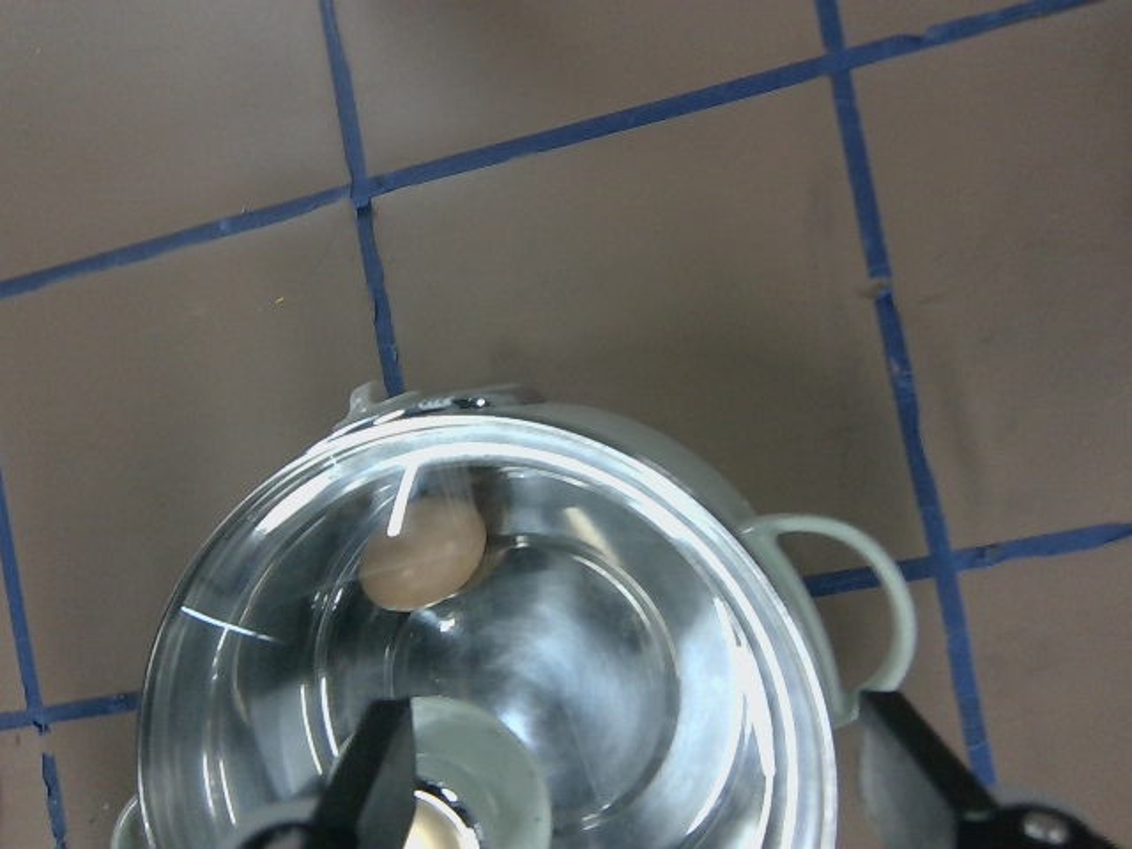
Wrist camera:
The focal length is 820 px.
**How far does the egg at (x=414, y=566) extend at its longest? Answer in mm. Number only.**
60

**Tell me the width of the egg at (x=414, y=566) in the real world. Answer in mm. Number only.**
36

**If I'm looking through this camera, how far away is the lid? Answer in mm. Number only.**
362

